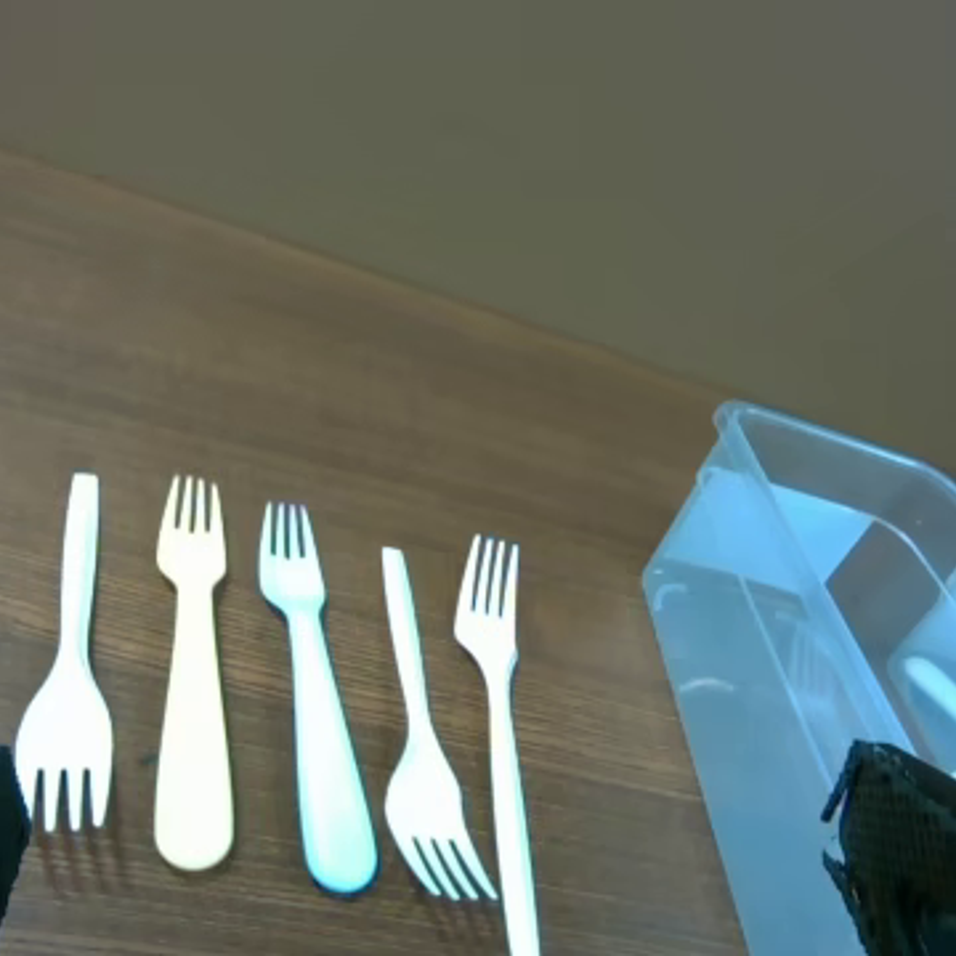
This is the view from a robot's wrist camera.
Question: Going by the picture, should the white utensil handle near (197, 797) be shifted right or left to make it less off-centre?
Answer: right

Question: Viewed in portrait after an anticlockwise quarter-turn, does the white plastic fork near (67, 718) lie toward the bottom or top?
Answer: bottom

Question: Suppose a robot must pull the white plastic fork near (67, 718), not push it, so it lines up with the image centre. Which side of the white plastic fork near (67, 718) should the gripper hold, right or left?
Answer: right

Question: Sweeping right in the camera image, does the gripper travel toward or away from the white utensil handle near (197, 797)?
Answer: away from

